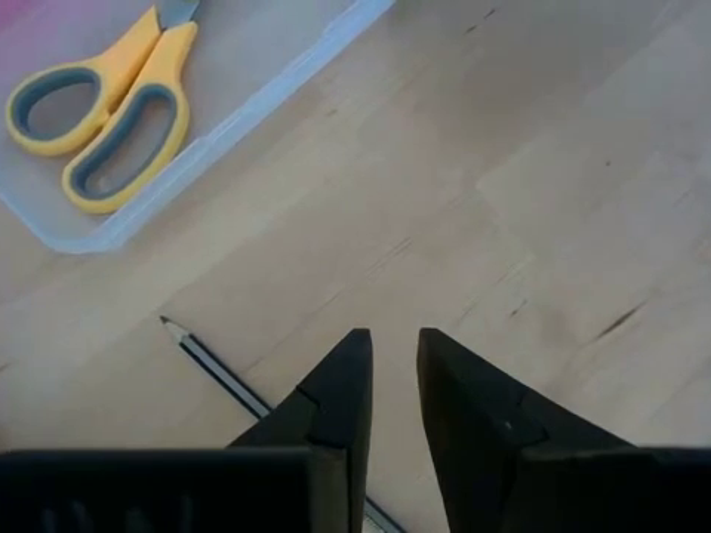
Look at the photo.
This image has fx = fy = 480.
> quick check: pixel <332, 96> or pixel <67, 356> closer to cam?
pixel <67, 356>
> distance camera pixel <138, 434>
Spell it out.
two hundred four millimetres
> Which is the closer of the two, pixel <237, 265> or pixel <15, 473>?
pixel <15, 473>
